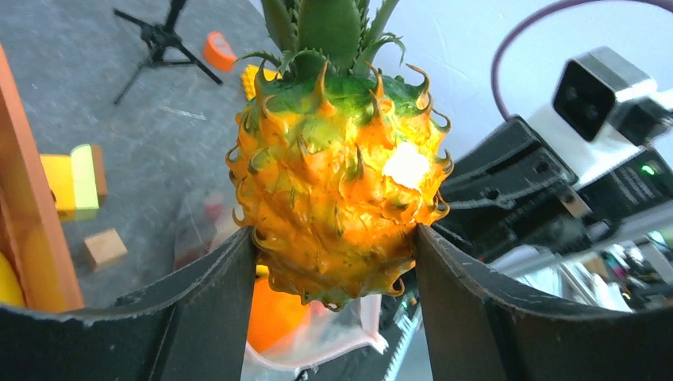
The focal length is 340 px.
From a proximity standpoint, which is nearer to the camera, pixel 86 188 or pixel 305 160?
pixel 305 160

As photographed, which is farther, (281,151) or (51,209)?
(51,209)

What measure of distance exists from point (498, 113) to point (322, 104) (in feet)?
2.24

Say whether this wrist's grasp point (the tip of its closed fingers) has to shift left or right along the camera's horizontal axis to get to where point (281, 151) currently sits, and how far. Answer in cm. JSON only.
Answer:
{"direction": "left", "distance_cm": 1.9}

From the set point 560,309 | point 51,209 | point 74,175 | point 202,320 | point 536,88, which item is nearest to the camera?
point 560,309

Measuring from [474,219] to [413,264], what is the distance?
4.49 inches

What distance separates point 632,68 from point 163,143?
0.51m

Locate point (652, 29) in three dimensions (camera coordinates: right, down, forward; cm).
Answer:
(50.1, -26.1, 55.0)

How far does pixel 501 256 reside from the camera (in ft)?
0.79

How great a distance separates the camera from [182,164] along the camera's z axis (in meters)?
0.48

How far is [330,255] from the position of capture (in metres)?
0.13

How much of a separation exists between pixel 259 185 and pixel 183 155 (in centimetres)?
41.8

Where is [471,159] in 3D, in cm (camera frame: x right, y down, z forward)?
(8.6, -2.2, 22.9)

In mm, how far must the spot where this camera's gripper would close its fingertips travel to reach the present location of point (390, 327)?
484

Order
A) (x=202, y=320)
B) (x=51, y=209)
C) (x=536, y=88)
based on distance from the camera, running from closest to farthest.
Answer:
(x=202, y=320) < (x=51, y=209) < (x=536, y=88)

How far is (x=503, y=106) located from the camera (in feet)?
2.26

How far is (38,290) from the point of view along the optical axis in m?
0.24

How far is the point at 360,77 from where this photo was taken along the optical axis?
0.13 meters

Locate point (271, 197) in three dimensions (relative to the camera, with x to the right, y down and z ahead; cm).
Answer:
(-2.5, 0.2, 12.2)

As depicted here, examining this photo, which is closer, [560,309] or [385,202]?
[560,309]

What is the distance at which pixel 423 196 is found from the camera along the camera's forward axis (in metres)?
0.13

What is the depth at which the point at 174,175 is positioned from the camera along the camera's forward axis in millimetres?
468

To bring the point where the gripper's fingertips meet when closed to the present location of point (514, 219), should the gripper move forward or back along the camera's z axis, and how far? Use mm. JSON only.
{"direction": "forward", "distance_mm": 77}

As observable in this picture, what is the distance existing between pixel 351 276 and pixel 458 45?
0.68m

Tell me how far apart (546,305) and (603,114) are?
0.604ft

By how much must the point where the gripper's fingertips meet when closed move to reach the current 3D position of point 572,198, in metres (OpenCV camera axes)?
(0.144, -0.014, 0.060)

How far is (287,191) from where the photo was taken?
119 mm
